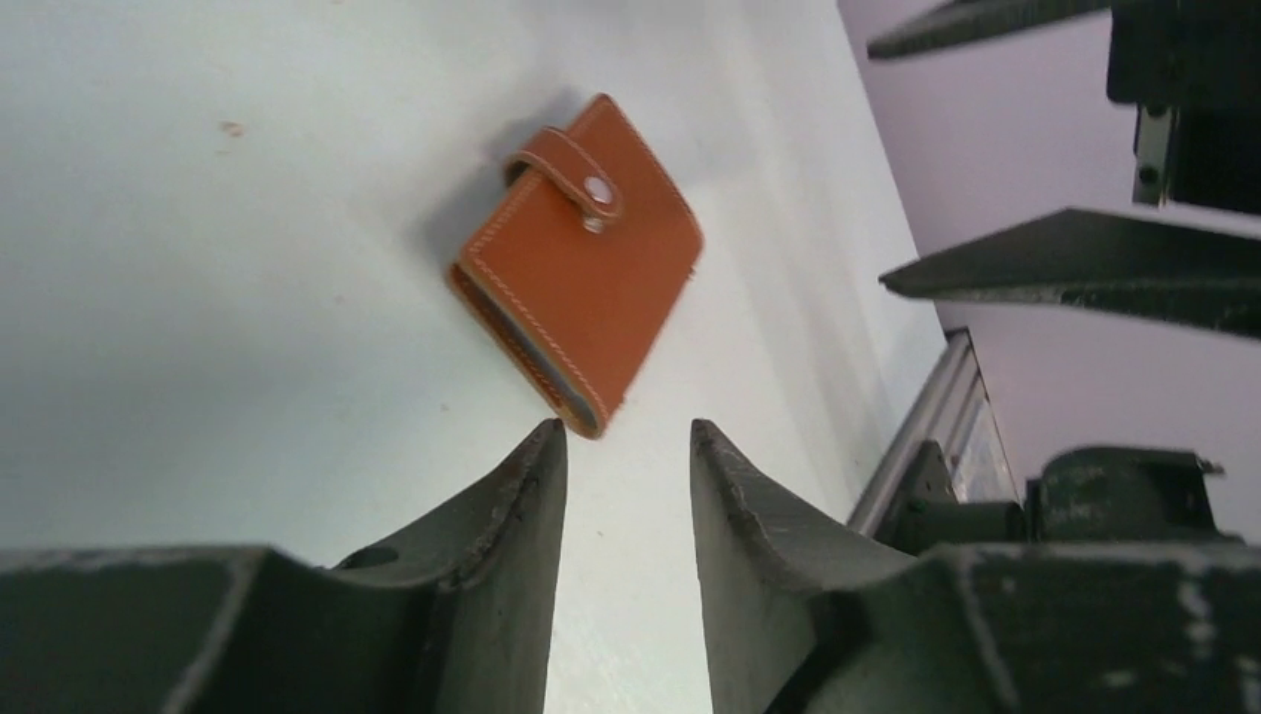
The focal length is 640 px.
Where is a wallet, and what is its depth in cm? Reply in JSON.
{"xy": [571, 271], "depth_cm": 20.4}
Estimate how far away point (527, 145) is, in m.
0.205
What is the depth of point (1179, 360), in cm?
54.7
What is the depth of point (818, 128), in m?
0.446
